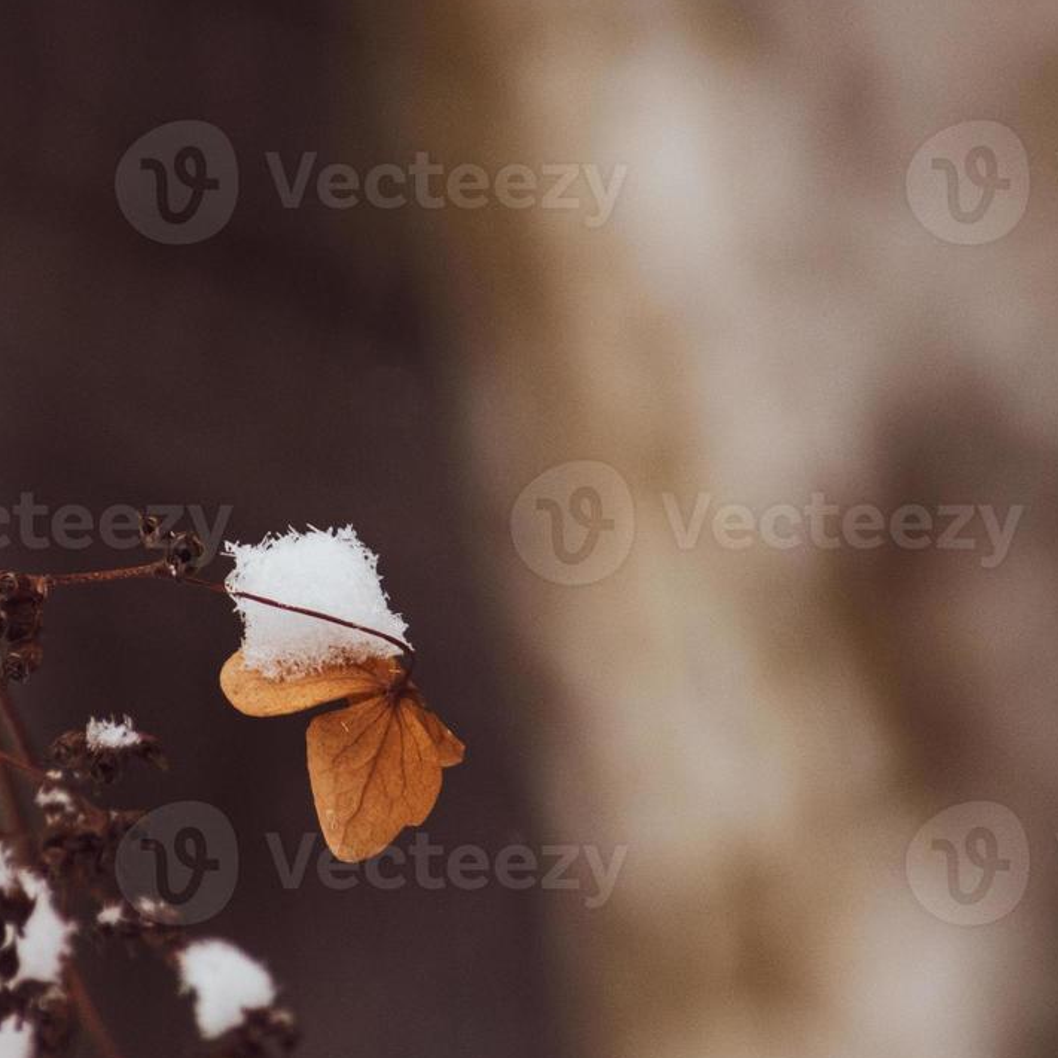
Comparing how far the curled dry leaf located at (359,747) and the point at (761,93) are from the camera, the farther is the point at (761,93).
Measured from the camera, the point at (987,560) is 0.245 metres away.
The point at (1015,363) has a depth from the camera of 0.238 metres.
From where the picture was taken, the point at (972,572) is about 0.246 metres away.
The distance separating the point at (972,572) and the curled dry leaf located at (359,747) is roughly 0.139 metres.
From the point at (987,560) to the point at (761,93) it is 0.075 metres.
